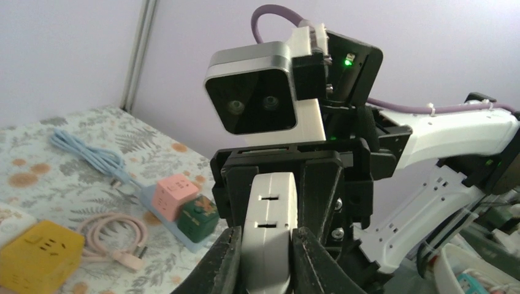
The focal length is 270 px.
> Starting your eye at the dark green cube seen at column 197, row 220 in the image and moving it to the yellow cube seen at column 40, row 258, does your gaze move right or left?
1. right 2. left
2
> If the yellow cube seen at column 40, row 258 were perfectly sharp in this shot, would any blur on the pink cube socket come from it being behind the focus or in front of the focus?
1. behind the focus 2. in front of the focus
1
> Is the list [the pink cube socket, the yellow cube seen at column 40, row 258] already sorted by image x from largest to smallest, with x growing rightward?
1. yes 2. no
1
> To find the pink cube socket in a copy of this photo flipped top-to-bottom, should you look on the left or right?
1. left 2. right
1
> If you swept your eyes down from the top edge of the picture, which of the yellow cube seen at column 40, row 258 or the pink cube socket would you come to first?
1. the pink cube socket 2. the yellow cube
1
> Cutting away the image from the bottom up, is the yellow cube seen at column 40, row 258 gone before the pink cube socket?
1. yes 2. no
1
